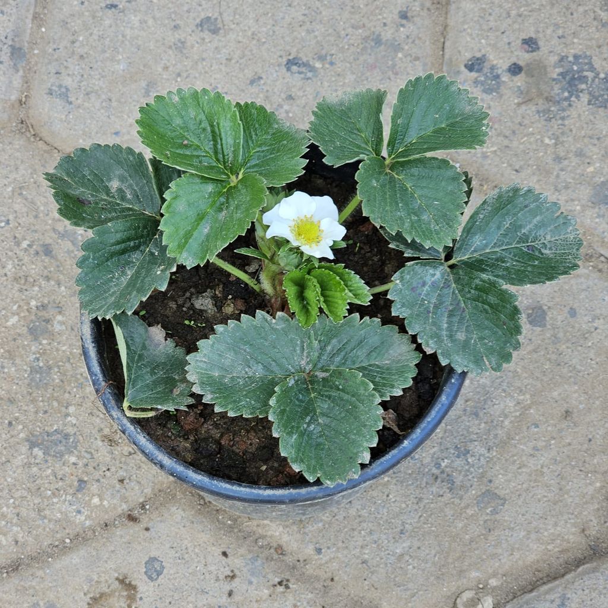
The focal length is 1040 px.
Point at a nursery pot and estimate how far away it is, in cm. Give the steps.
Pixel: (244, 491)
Edge pixels: (107, 412), (421, 442)
Size in pixels = √((421 - 107)² + (442 - 412)²) = 315 px
Real size ≈ 13.0 cm
Distance from the camera = focal length · real size / size in pixels = 1040 · 13.0 / 315 = 42.9 cm
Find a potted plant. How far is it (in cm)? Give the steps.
Pixel: (297, 282)
Edge pixels: (81, 329), (574, 220)
Size in pixels = √((574 - 81)² + (329 - 220)²) = 505 px
Real size ≈ 20.2 cm
Distance from the camera = focal length · real size / size in pixels = 1040 · 20.2 / 505 = 41.6 cm
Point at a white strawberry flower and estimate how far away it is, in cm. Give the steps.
Pixel: (306, 223)
Edge pixels: (268, 211), (343, 236)
Size in pixels = √((343 - 268)² + (236 - 211)²) = 79 px
Real size ≈ 3.0 cm
Distance from the camera = focal length · real size / size in pixels = 1040 · 3.0 / 79 = 39.5 cm
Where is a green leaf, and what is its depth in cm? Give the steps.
Pixel: (314, 360)
Edge pixels: (189, 361), (399, 393)
Size in pixels = √((399 - 189)² + (393 - 361)²) = 212 px
Real size ≈ 8.4 cm
Distance from the camera = focal length · real size / size in pixels = 1040 · 8.4 / 212 = 41.2 cm
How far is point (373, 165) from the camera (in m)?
0.41
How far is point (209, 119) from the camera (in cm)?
39.3
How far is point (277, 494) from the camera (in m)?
0.43
